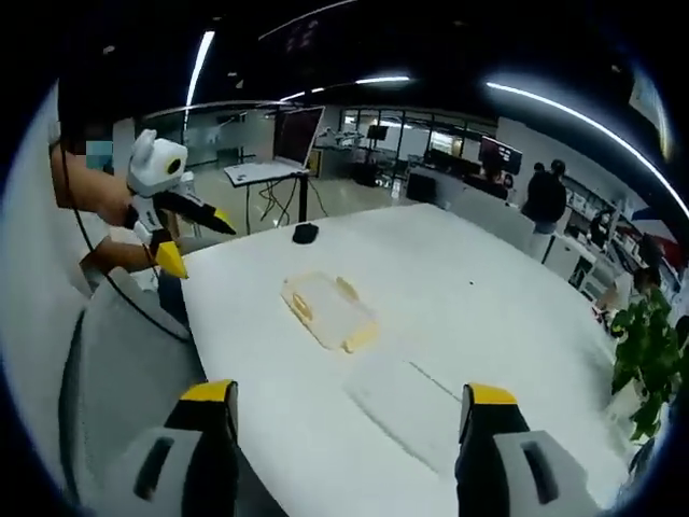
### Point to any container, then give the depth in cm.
328,312, 39.2 cm

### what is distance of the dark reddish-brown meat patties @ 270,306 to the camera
I'd need a view that shows the dark reddish-brown meat patties, and this one doesn't.

